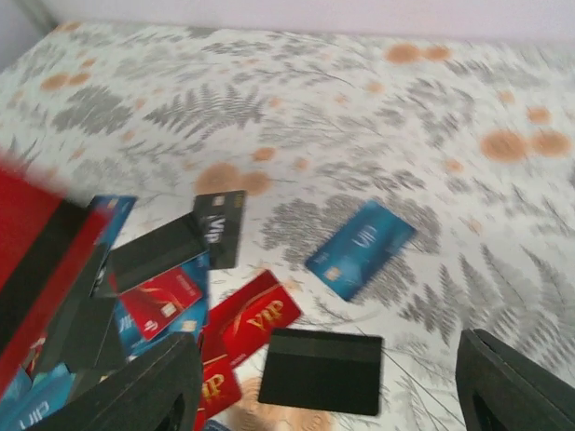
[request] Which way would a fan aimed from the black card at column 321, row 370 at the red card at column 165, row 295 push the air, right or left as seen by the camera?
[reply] left
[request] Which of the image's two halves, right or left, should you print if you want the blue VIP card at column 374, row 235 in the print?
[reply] right
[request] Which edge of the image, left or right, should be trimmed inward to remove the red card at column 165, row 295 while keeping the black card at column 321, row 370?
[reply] left
